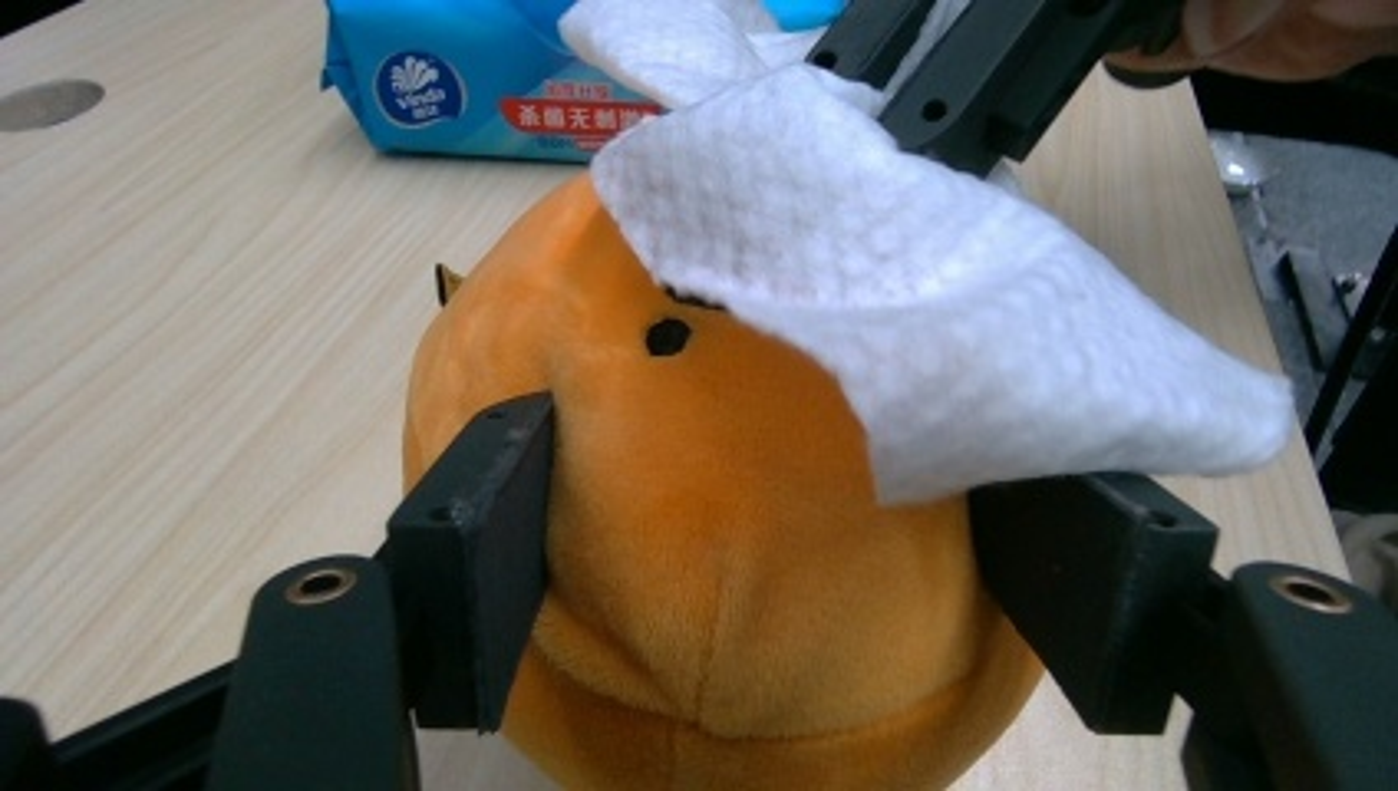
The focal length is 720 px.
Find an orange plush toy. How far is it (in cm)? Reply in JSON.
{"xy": [753, 301], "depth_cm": 8.4}
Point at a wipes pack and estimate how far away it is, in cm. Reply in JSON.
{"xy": [459, 74], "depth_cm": 26.5}
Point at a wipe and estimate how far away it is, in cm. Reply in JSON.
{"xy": [1017, 370], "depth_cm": 7.4}
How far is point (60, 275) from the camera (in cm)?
25.4
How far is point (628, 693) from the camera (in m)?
0.078
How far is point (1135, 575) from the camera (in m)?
0.065
